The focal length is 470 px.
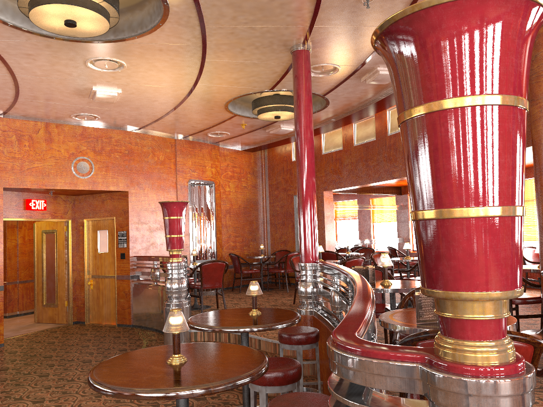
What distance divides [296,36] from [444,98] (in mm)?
4204

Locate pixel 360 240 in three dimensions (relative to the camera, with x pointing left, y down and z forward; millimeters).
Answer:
(-2030, 693, 10749)

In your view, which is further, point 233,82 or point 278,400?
point 233,82

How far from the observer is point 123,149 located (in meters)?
8.52

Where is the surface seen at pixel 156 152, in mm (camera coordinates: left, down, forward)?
(2223, -1102, 9064)

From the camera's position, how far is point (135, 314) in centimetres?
837

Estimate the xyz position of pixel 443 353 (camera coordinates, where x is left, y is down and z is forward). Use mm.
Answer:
(-380, 317, 1037)

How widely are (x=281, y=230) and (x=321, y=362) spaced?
6.62m

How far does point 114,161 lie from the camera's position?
841 centimetres

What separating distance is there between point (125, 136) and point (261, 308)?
227 inches

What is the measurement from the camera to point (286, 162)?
11.0 m

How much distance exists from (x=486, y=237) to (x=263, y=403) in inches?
85.9

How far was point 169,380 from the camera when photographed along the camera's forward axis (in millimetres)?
1986

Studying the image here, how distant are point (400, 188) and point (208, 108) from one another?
6.05 m

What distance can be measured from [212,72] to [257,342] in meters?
3.31

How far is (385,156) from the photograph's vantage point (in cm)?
839

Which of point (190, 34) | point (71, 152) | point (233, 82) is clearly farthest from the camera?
point (71, 152)

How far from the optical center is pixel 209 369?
213 cm

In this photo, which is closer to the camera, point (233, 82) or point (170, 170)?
point (233, 82)

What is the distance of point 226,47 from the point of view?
5.09 meters

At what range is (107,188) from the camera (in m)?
8.31

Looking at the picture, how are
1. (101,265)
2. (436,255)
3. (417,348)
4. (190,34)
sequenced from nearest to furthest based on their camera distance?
(436,255)
(417,348)
(190,34)
(101,265)

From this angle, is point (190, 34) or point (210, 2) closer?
point (210, 2)
